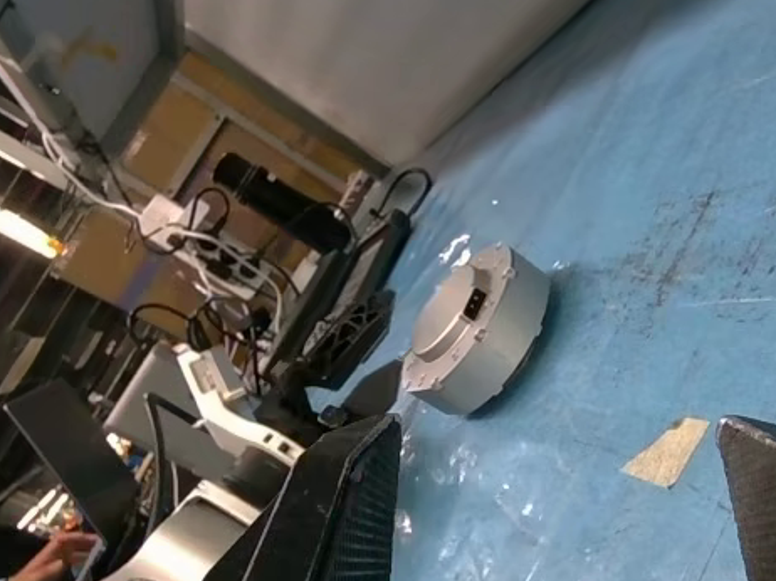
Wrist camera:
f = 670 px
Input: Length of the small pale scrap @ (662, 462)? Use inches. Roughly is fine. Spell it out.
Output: one inch
